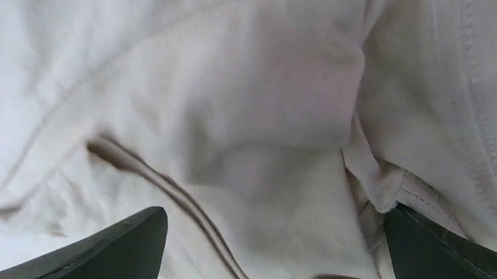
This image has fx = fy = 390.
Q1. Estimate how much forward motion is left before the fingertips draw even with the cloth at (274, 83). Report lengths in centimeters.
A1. 1.9 cm

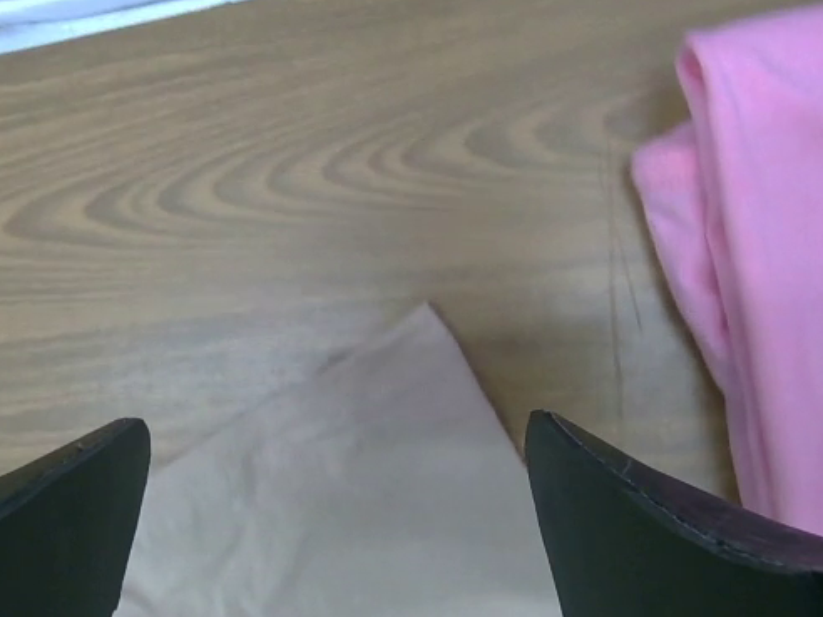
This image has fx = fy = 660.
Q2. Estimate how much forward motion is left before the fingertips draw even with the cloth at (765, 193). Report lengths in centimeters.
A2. 5.4 cm

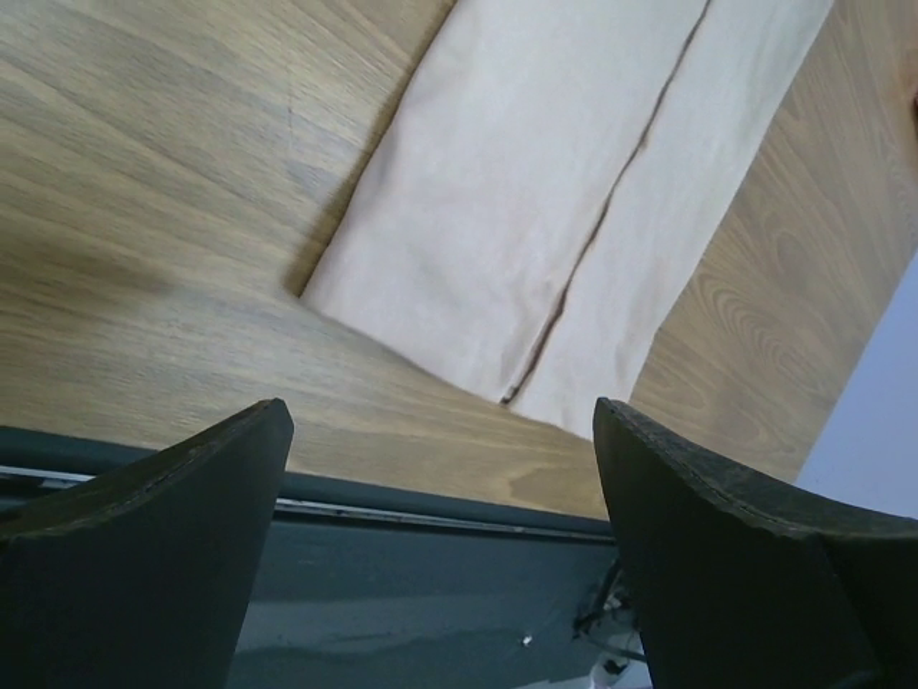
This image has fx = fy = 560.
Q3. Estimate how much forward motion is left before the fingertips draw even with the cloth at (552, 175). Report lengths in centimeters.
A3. 14.8 cm

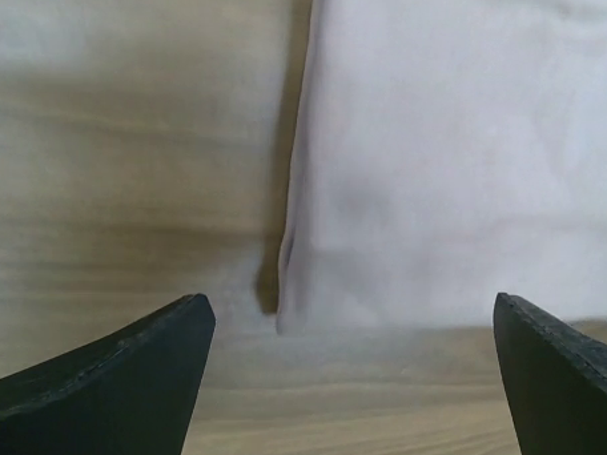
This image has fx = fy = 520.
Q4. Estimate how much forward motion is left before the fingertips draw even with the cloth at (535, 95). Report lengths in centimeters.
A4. 10.9 cm

